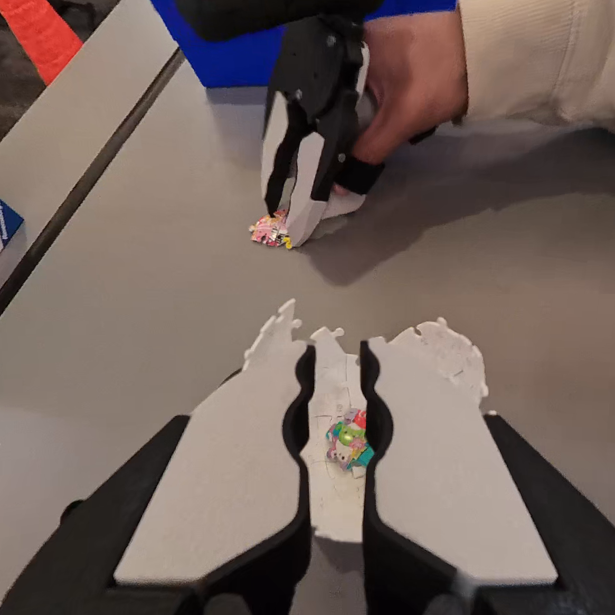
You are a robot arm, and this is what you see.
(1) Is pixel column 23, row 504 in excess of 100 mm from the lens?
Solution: yes
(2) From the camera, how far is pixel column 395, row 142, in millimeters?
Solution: That's 317 mm.
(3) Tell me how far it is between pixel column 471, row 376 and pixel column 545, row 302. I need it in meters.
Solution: Somewhere around 0.118 m.
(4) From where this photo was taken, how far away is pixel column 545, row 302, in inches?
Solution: Roughly 11.2 in from the viewpoint.
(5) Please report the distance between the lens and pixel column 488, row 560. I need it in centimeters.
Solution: 5.7 cm from the camera.
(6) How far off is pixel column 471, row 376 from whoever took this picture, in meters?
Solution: 0.208 m, roughly.
